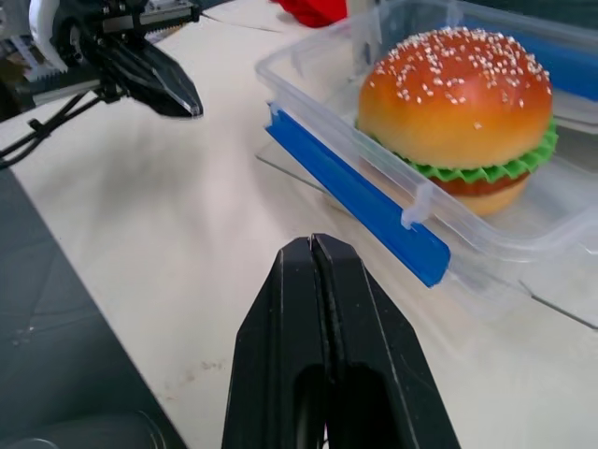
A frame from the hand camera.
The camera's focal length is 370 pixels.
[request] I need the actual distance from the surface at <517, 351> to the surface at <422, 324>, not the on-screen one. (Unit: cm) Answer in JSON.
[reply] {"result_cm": 4.4}
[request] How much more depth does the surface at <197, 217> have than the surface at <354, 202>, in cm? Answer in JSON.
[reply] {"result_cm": 10.4}
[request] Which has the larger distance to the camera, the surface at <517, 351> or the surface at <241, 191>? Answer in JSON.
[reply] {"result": "surface at <241, 191>"}
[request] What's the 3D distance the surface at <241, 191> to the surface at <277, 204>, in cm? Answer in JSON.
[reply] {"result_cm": 3.9}
